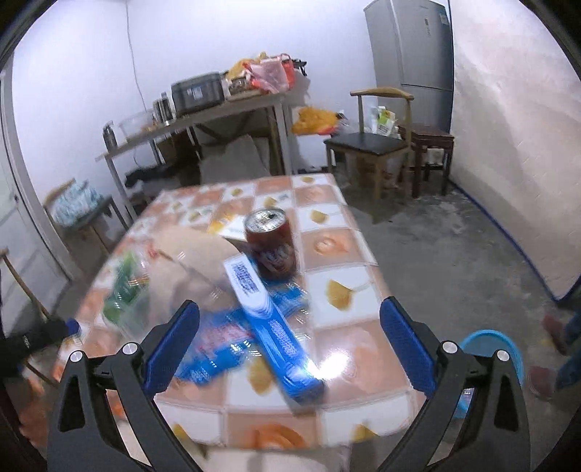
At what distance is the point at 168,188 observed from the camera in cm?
125.0

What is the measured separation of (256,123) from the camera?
172.1cm

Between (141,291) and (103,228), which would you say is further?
(103,228)

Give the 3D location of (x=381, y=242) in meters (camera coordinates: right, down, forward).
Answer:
(0.467, 0.014, 1.045)

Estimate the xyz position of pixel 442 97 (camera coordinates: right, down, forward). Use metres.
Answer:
(1.273, -1.168, 1.220)

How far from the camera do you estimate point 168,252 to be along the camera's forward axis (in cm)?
29.4

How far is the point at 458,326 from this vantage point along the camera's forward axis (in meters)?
0.602

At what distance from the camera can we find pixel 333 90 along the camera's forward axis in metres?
1.826

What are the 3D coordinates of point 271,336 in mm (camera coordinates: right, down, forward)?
(-16, 93, 203)

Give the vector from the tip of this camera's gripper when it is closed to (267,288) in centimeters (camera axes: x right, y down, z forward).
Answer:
(-2.9, 3.2, 17.8)

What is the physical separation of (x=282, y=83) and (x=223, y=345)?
1.110 metres

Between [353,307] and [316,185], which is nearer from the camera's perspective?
[353,307]

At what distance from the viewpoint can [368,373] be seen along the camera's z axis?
0.641 ft

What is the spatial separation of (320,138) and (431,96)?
1.054m

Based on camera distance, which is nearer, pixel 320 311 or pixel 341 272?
pixel 320 311

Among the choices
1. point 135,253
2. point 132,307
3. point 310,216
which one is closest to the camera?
point 132,307

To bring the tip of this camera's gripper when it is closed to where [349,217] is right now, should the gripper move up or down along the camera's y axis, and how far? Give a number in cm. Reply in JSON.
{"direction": "up", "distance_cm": 8.2}

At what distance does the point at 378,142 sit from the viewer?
1070mm

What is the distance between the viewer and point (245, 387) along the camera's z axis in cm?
20.3

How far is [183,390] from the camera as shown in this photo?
0.200m

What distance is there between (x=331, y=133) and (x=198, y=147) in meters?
1.294

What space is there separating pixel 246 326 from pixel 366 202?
1.277 m

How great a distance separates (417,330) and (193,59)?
2.616 m

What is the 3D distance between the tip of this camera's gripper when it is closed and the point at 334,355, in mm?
139

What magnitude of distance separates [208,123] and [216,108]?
1.081 m

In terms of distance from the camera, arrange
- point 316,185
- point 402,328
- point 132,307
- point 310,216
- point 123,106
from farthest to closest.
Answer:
1. point 123,106
2. point 316,185
3. point 310,216
4. point 132,307
5. point 402,328

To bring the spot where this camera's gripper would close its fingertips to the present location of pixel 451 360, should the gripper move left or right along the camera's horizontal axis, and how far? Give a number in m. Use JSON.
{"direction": "right", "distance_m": 0.056}
